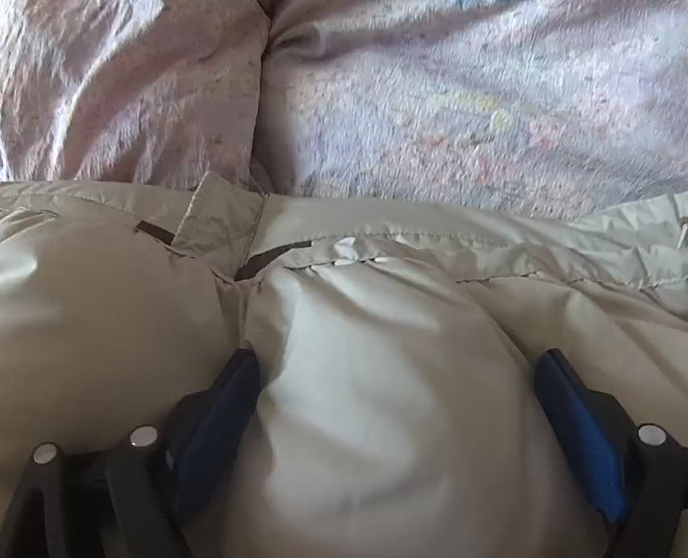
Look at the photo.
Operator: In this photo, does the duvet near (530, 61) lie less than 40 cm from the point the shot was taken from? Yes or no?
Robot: yes
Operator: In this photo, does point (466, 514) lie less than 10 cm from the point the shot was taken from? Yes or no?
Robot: yes
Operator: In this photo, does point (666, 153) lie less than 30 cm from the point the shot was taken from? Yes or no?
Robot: yes
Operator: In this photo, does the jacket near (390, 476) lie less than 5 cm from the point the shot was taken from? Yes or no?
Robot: no
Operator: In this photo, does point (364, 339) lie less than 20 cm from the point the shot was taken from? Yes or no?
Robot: yes
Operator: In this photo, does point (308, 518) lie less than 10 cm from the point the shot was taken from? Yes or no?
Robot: yes
